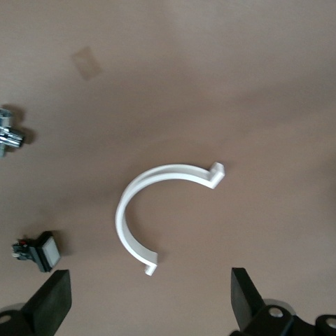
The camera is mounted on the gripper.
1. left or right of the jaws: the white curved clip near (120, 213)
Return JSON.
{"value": "left"}
